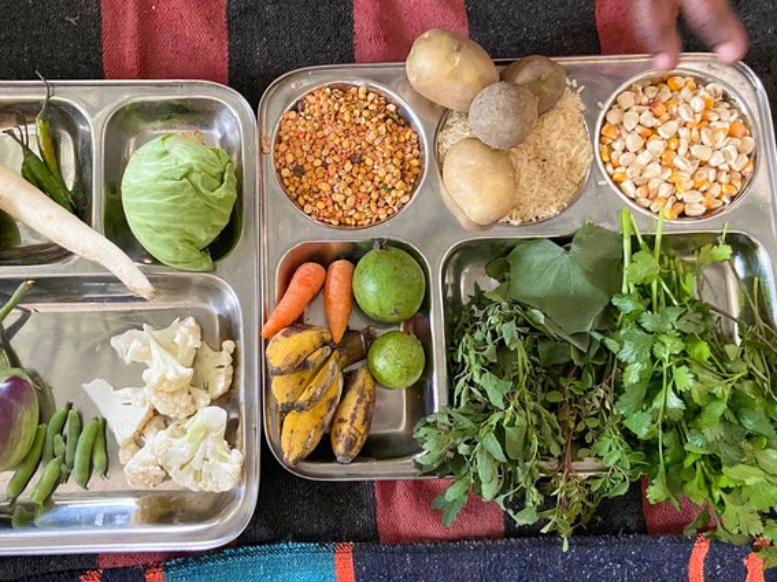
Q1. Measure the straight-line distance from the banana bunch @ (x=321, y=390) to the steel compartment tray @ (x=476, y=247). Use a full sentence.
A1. A string stretched from the banana bunch @ (x=321, y=390) to the steel compartment tray @ (x=476, y=247) would measure 15.1cm.

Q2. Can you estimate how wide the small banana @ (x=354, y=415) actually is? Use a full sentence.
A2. Edge to edge, the small banana @ (x=354, y=415) spans 2.4cm.

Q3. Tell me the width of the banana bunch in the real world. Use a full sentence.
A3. A grasp on the banana bunch requires a jaw opening of about 6.5cm.

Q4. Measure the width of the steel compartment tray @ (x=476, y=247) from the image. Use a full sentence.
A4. The estimated width of the steel compartment tray @ (x=476, y=247) is 35.7cm.

